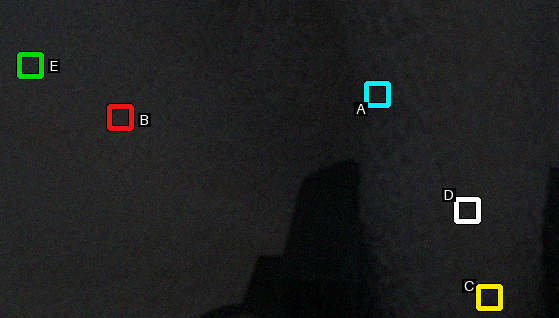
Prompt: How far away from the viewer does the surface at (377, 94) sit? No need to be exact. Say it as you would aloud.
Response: Nine centimetres.

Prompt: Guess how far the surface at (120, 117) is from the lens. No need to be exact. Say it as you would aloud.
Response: Fourteen centimetres.

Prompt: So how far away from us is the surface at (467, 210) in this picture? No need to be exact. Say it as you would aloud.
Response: Eight centimetres.

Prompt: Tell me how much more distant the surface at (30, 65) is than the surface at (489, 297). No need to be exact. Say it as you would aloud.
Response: Seven centimetres.

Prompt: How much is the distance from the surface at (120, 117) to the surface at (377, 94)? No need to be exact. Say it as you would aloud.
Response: Seven centimetres.

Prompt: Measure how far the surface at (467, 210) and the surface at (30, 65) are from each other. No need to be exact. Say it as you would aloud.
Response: Ten centimetres.

